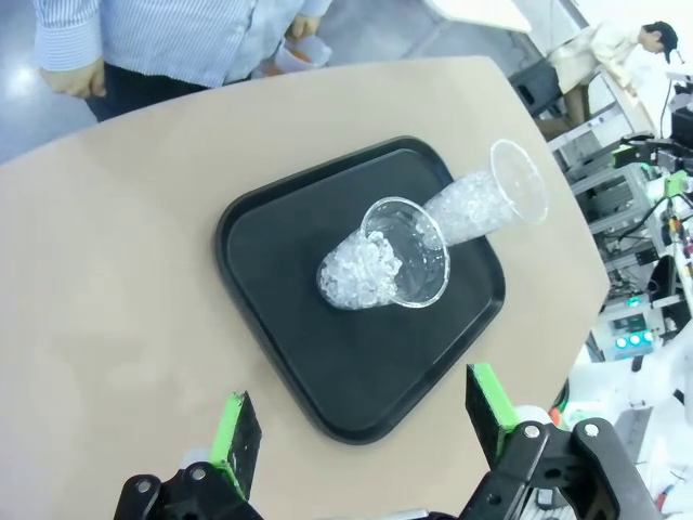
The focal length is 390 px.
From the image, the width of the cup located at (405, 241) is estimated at 4.2 in.
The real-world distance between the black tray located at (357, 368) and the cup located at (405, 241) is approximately 5.5 in.
